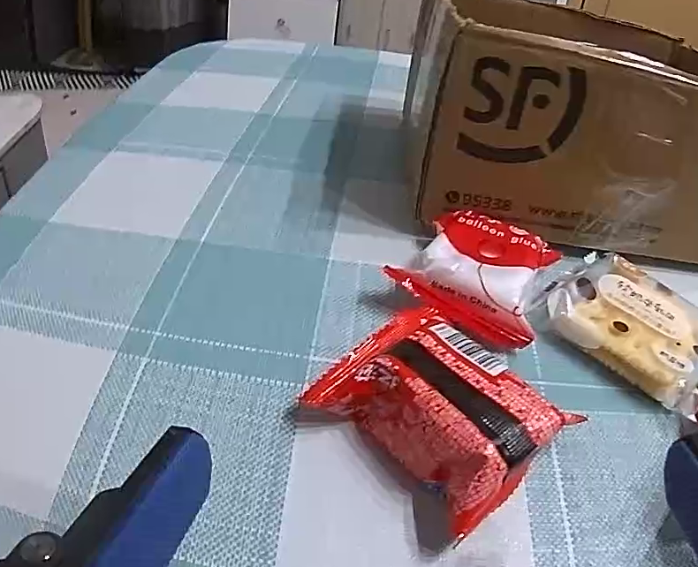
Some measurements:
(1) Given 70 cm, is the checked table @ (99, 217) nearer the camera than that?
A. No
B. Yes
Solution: B. Yes
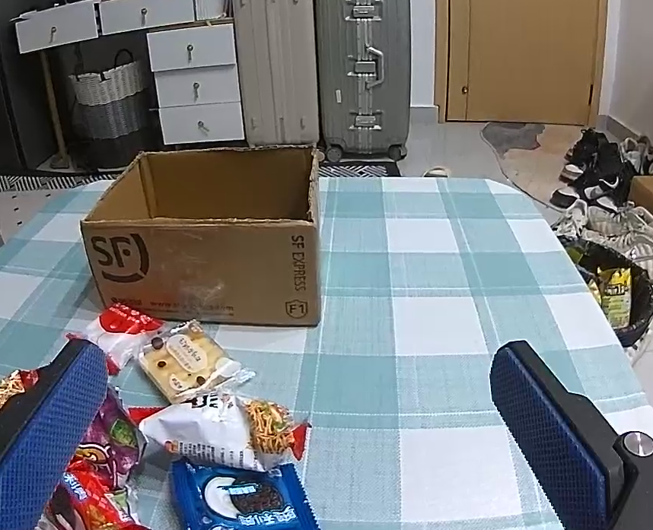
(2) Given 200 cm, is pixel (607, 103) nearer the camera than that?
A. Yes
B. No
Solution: B. No
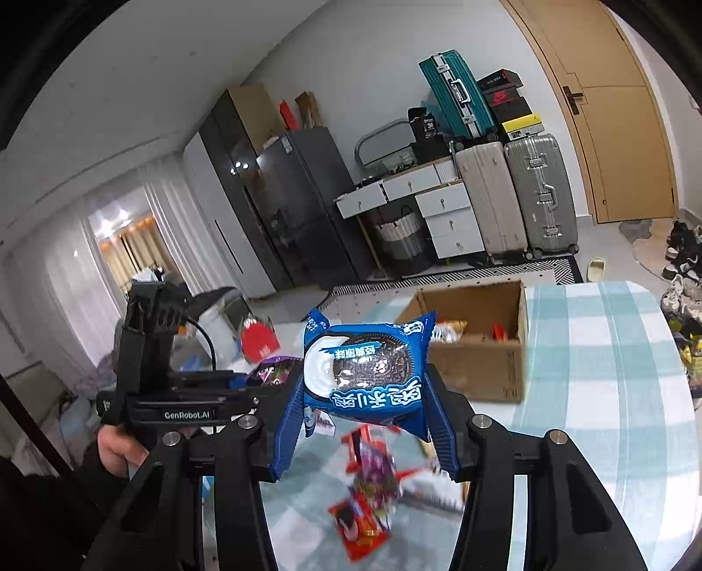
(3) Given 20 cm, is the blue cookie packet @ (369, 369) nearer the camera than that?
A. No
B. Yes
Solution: B. Yes
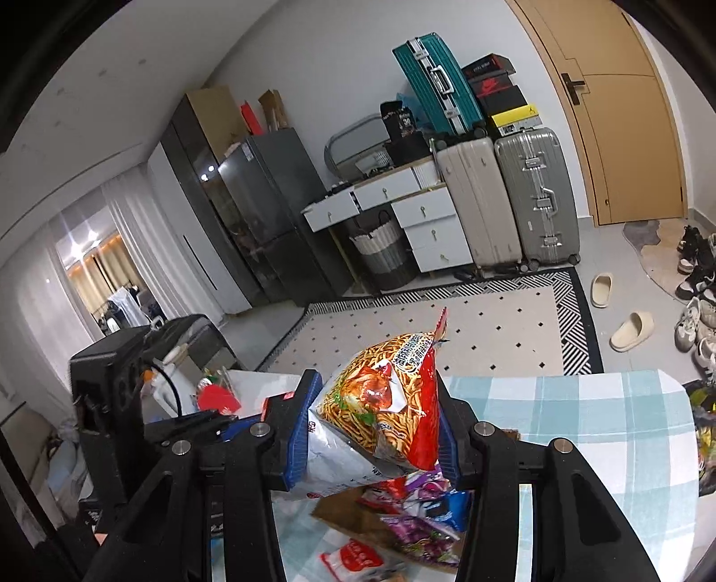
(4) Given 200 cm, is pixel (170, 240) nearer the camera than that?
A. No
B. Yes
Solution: A. No
